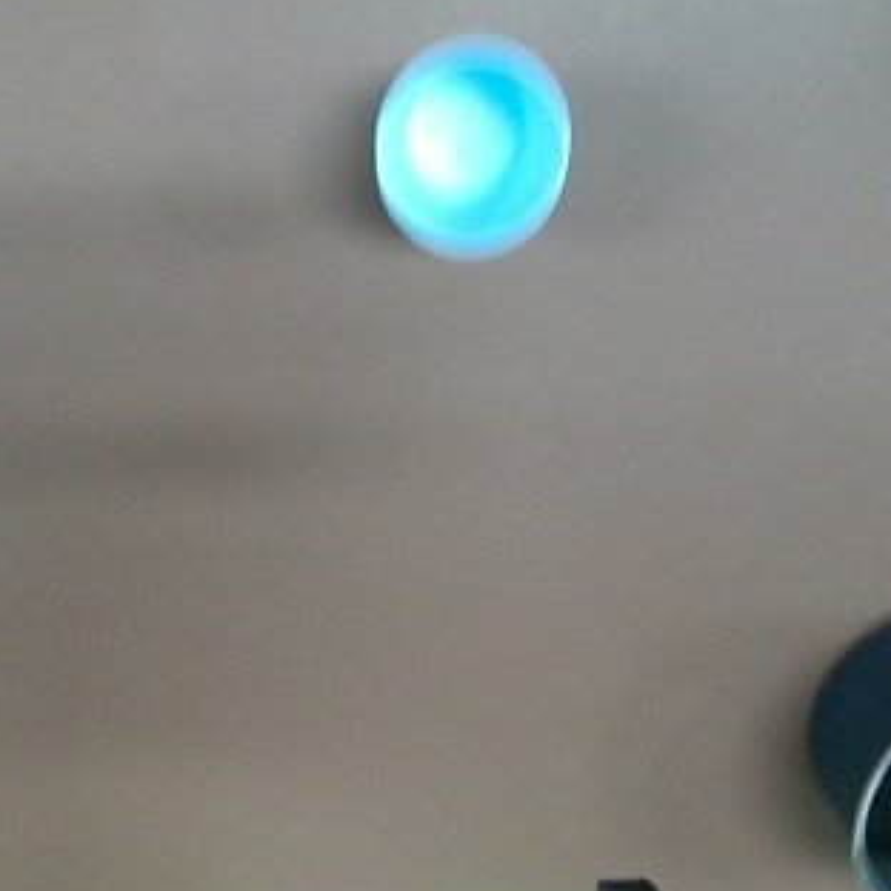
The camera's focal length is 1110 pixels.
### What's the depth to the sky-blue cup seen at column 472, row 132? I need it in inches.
19.2in.

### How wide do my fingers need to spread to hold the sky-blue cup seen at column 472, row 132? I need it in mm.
84mm.

